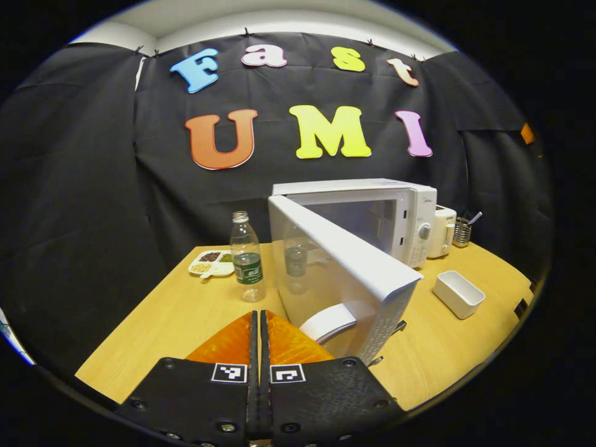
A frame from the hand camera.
point (167, 243) farther than point (158, 345) by	541 millimeters
point (113, 269) distance from lens	525 millimeters
measured distance point (167, 243) to point (185, 189)	309 millimeters
point (394, 249) → point (158, 345) length	598 millimeters
point (394, 249) z distance from camera	481 millimeters
camera-nearest of point (285, 347) and point (185, 189)	point (285, 347)
